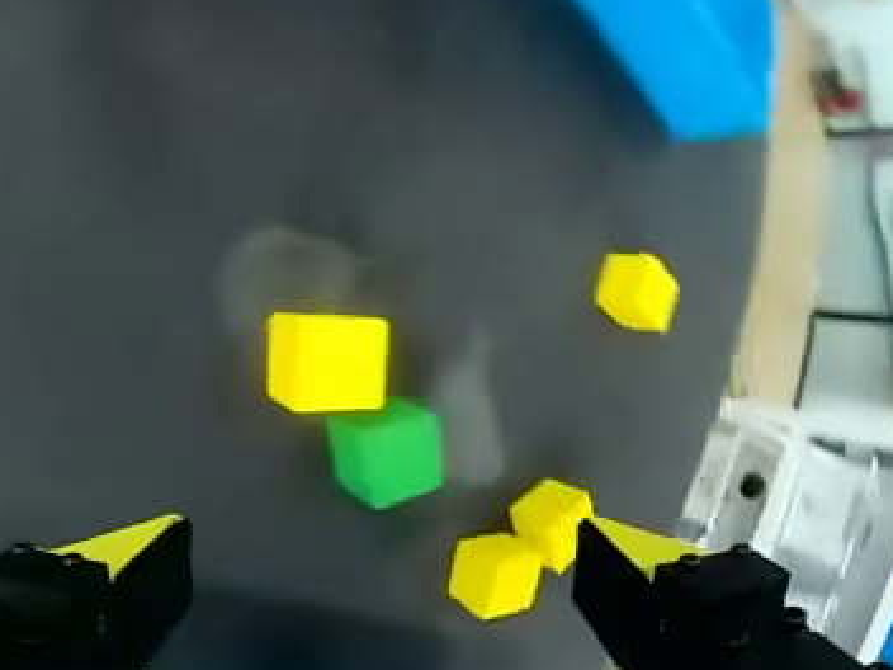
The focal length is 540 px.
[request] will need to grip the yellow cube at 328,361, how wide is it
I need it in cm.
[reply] 3.9cm.
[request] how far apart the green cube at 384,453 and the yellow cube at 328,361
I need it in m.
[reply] 0.036m.
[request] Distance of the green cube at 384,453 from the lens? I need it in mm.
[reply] 172mm.
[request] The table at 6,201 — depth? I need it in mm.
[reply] 130mm.
